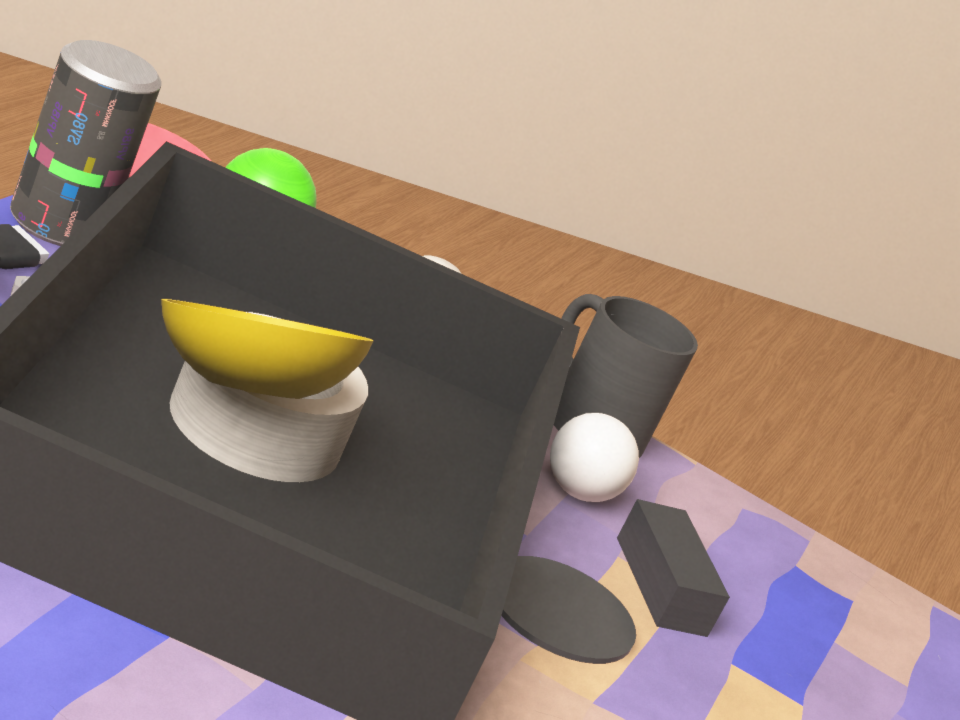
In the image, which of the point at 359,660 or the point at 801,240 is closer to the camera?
the point at 359,660

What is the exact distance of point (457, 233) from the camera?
3.978m

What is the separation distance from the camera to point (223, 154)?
385.1 cm

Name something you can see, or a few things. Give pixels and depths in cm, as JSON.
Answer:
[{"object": "block", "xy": [672, 568], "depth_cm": 118.2}, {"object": "bowl", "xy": [261, 350], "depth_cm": 104.6}]

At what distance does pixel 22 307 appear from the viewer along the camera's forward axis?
1050 mm

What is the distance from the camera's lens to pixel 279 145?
157.59 inches

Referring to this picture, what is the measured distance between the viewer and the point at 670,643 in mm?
1170

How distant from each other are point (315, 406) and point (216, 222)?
232mm

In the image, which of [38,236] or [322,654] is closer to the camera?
[322,654]

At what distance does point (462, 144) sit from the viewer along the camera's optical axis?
4.082 m

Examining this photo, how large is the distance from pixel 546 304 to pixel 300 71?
681mm

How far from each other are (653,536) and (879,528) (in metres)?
2.455

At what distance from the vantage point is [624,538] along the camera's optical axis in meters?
1.244

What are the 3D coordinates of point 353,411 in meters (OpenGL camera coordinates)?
(-0.073, -0.030, -1.151)

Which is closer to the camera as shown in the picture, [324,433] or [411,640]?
[411,640]

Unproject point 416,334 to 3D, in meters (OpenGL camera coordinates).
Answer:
(-0.042, 0.017, -1.329)

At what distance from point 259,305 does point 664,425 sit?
2320mm

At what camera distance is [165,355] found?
1.218 metres
